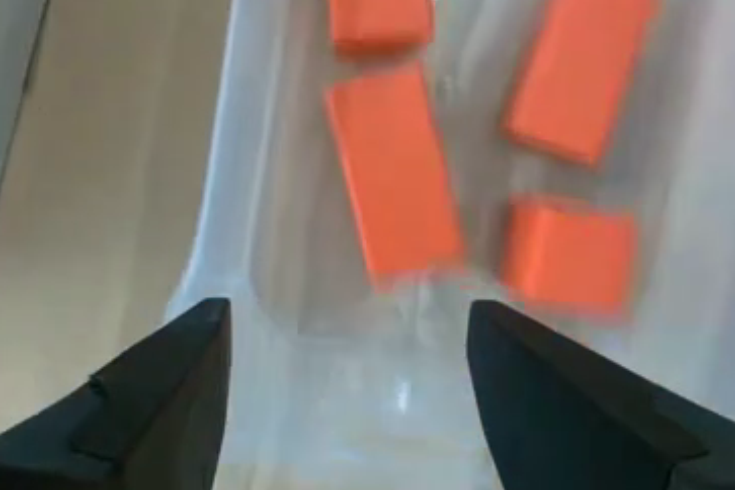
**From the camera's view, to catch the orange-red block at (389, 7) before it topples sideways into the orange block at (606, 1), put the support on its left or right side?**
right

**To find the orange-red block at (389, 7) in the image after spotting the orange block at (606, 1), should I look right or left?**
left

